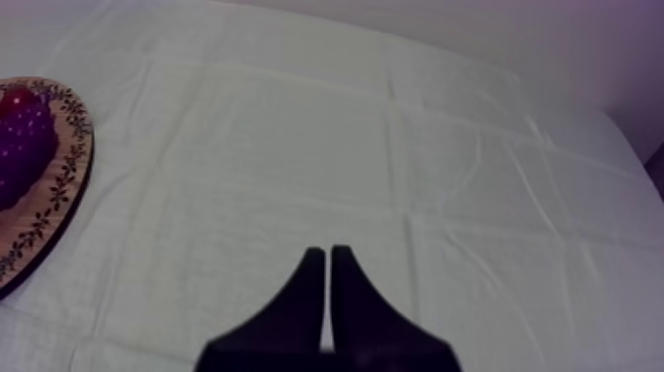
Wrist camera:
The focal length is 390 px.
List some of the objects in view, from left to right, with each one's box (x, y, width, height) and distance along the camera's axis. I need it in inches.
round wooden board: [0, 77, 94, 222]; 9.4 in
white tablecloth: [0, 0, 664, 372]; 15.2 in
purple grape bunch: [0, 95, 58, 115]; 10.0 in

